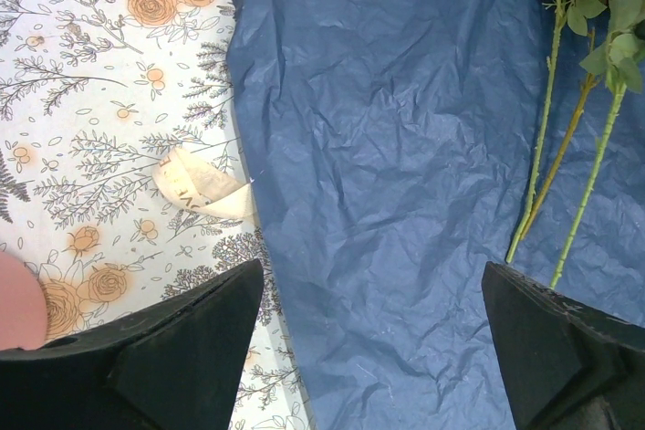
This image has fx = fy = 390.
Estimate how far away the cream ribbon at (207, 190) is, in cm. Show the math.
Actual span ≈ 4.0 cm
Edge pixels: (196, 212), (218, 170)
Span in the image = √((218 - 196)² + (212 - 170)²) = 47 px
Depth = focal length · actual span / span in the image = 390 · 4.0 / 47 = 33.2 cm
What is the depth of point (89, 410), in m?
0.06
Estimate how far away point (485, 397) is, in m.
0.34
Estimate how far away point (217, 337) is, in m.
0.11
